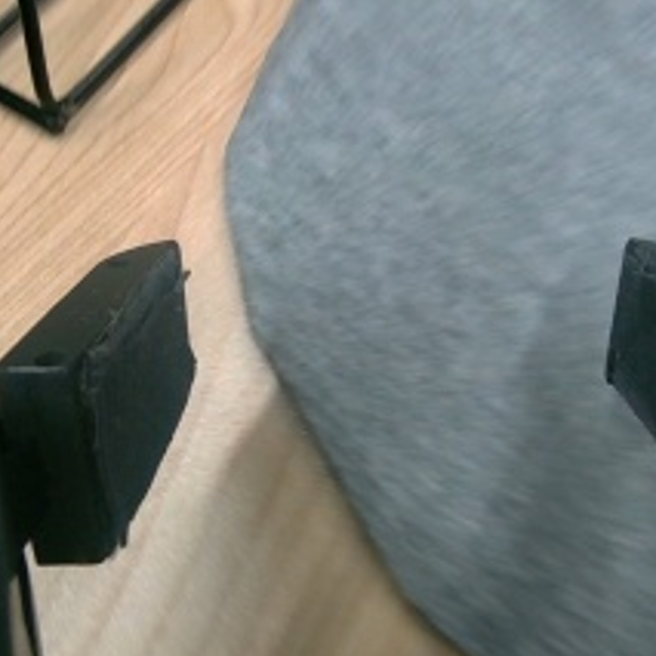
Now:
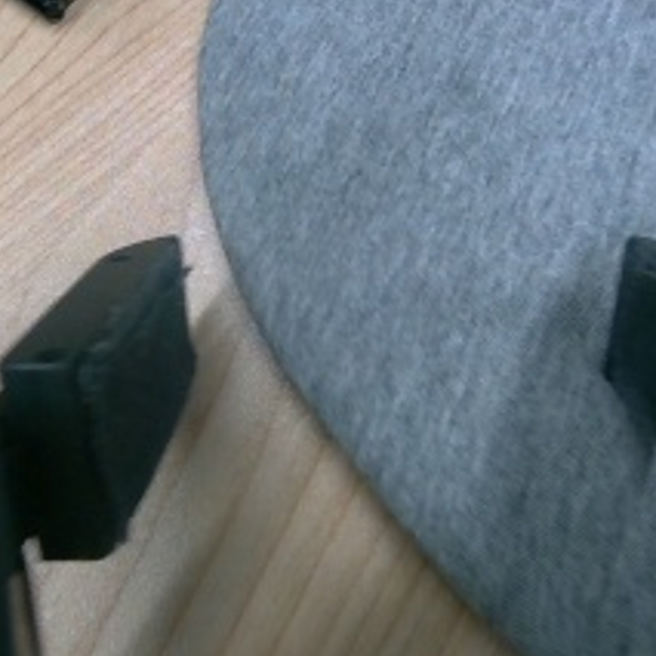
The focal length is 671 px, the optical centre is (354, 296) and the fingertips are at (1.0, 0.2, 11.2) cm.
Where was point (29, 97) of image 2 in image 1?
[37, 197]
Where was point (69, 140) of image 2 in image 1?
[69, 229]
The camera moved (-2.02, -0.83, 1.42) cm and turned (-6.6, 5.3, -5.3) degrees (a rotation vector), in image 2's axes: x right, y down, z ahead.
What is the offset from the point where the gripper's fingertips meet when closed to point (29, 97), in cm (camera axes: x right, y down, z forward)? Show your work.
In image 1: (37, 197)
Lens distortion: small
Without the rotation = (37, 197) rotated by (6.6, -5.3, 5.3) degrees = (-37, 75)
Disparity in x = -37 − 29 = -66 px
Pixels from centre = -37 − 354 = -391 px
Depth = (focal length × move right − pixels from centre × move ahead) / disparity = (671 × (-2.02) − (-391) × 1.42) / (-66) = (-1355.42 − (-555.22)) / (-66) = -800.2 / (-66) = 12.1 cm
Right of the camera = (x − centre x) × depth / focal length = (29 − 354) × 12.1 / 671 = -5.9 cm
Down from the camera = (y − centre y) × depth / focal length = (97 − 296) × 12.1 / 671 = -3.6 cm
From the fingertips = (right, down, depth) − fingertips = (-5.9, -3.6, 12.1) − (1.0, 0.2, 11.2) = (-6.9, -3.8, 0.9) cm
Between the fingers? no
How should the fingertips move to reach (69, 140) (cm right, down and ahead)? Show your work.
In image 1: (69, 229)
Lens distortion: small
Without the rotation = (69, 229) rotated by (6.6, -5.3, 5.3) degrees = (-3, 114)
Disparity in x = -3 − 69 = -72 px
Pixels from centre = -3 − 354 = -357 px
Depth = (focal length × move right − pixels from centre × move ahead) / disparity = (671 × (-2.02) − (-357) × 1.42) / (-72) = (-1355.42 − (-506.94)) / (-72) = -848.48 / (-72) = 11.8 cm
Right of the camera = (x − centre x) × depth / focal length = (69 − 354) × 11.8 / 671 = -5.0 cm
Down from the camera = (y − centre y) × depth / focal length = (140 − 296) × 11.8 / 671 = -2.7 cm
From the fingertips = (right, down, depth) − fingertips = (-5.0, -2.7, 11.8) − (1.0, 0.2, 11.2) = (-6.0, -2.9, 0.6) cm
Between the fingers? no
